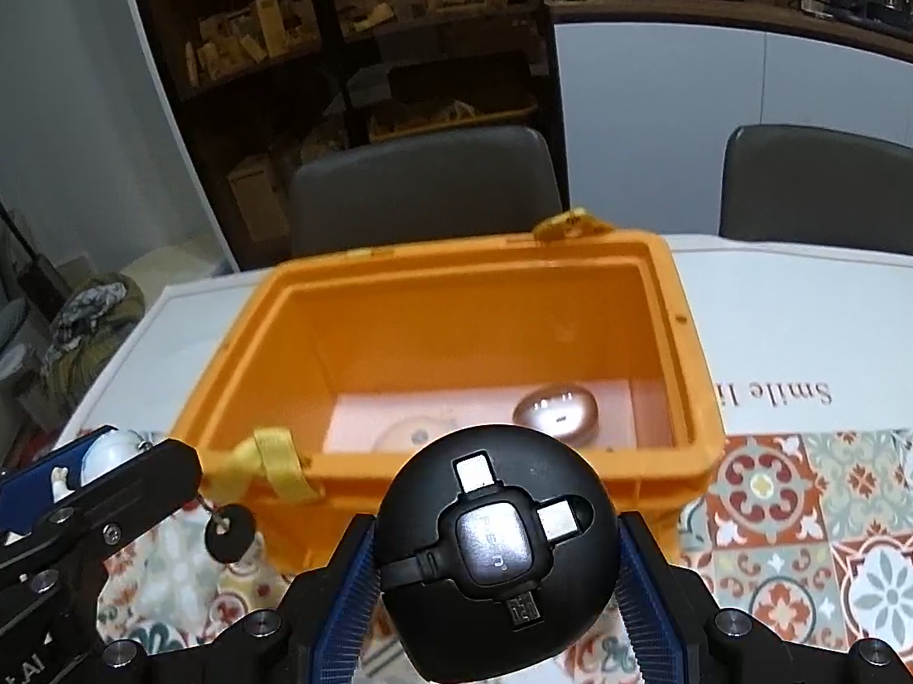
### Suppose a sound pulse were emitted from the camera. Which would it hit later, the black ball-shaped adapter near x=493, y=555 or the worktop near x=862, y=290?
The worktop

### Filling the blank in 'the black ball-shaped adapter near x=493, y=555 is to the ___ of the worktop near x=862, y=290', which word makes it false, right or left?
Right

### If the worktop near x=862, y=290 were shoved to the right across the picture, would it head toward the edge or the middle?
The edge

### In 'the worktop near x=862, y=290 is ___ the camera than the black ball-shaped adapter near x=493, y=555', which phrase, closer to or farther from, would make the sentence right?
Farther from

